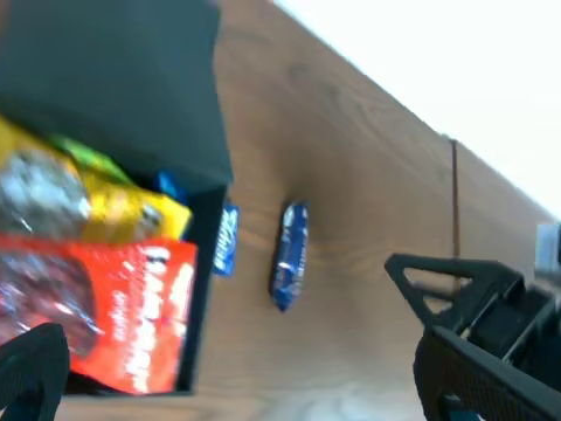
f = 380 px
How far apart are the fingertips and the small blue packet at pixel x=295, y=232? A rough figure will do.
391 mm
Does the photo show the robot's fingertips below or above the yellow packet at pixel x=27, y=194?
below
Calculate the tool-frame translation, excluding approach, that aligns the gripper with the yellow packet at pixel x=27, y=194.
left by 143 mm, then down by 31 mm
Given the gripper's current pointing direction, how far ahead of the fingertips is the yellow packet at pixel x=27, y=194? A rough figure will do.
164 mm
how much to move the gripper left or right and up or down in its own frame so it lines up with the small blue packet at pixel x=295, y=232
right by 70 mm, then down by 163 mm
